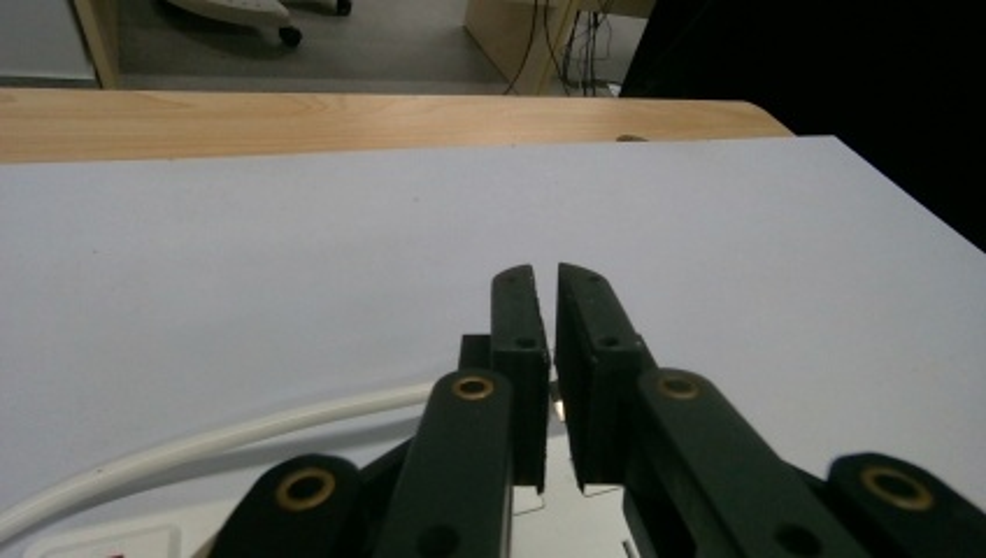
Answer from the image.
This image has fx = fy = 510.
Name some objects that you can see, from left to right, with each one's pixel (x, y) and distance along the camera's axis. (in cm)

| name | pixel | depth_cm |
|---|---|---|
| wooden desk | [36, 124] | 27.4 |
| white cable | [73, 491] | 14.6 |
| white power strip | [556, 521] | 16.0 |

